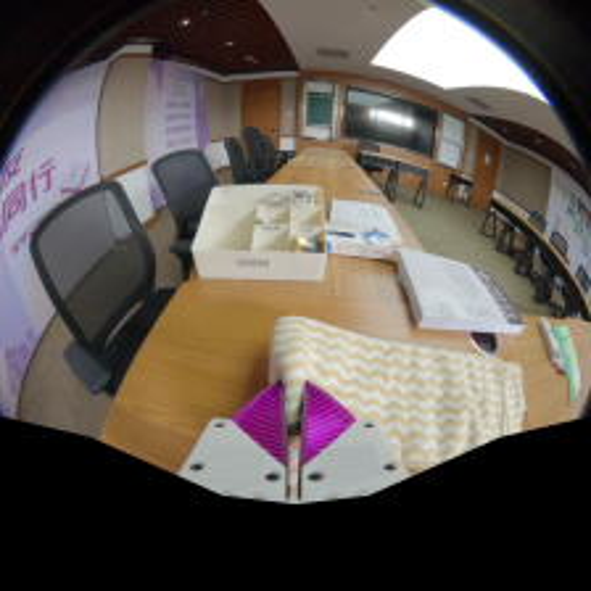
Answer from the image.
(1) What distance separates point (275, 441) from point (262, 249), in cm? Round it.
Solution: About 32 centimetres.
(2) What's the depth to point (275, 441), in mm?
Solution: About 82 millimetres.
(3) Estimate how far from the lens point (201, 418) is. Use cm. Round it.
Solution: About 20 centimetres.
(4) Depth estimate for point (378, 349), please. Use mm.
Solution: About 247 millimetres.
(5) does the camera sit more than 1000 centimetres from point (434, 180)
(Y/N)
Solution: N.
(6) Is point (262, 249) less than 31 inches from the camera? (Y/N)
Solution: Y.
